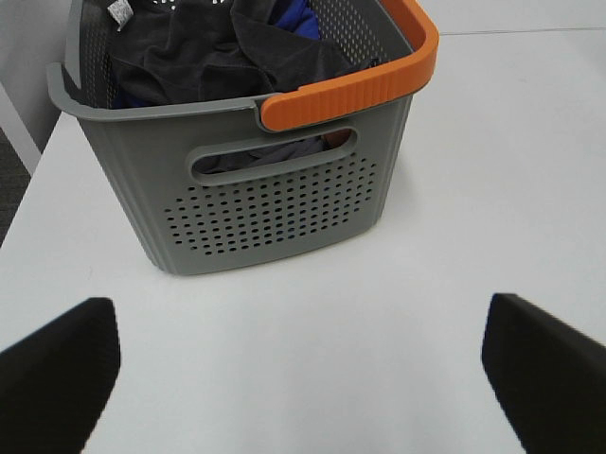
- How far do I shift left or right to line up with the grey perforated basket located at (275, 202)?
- 0.017m left, approximately.
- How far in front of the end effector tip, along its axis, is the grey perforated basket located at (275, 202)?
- I'd say 0.239m.
